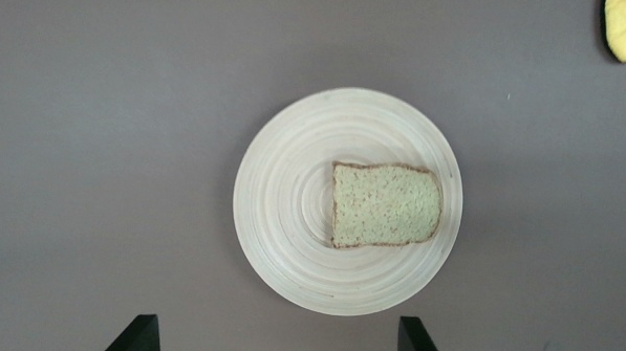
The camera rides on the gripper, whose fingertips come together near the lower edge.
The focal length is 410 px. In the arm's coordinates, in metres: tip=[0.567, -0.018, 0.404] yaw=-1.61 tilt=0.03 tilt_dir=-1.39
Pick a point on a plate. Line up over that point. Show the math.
Plate: pixel (280, 214)
Spot straight below the gripper: (289, 209)
Gap right in the image ≈ -0.012 m
Gap up in the image ≈ -0.006 m
Image right, in the arm's axes = (cos(yaw), sin(yaw)) = (cos(-1.61), sin(-1.61)) = (-0.039, -0.999)
Image up, in the arm's axes = (-sin(yaw), cos(yaw)) = (0.999, -0.039)
Move = gap right × image right + gap up × image up = -0.012 × (-0.039, -0.999) + (-0.006) × (0.999, -0.039) = (-0.006, 0.012) m
New position = tip + move = (0.567, -0.018) + (-0.006, 0.012) = (0.561, -0.006) m
Distance to move = √((-0.006)² + 0.012²) = 0.013 m
Lined up already (within 0.02 m)? 0.013 < 0.02, so yes
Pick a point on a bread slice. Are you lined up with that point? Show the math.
Bread slice: pixel (386, 205)
Spot straight below the gripper: (289, 209)
Gap right in the image ≈ 0.129 m
Gap up in the image ≈ 0.004 m
Image right, in the arm's axes = (cos(yaw), sin(yaw)) = (cos(-1.61), sin(-1.61)) = (-0.039, -0.999)
Image up, in the arm's axes = (-sin(yaw), cos(yaw)) = (0.999, -0.039)
Move = gap right × image right + gap up × image up = 0.129 × (-0.039, -0.999) + 0.004 × (0.999, -0.039) = (-0.001, -0.129) m
New position = tip + move = (0.567, -0.018) + (-0.001, -0.129) = (0.566, -0.147) m
Distance to move = √((-0.001)² + (-0.129)²) = 0.129 m
Lined up (within 0.02 m)? 0.129 ≥ 0.02, so no
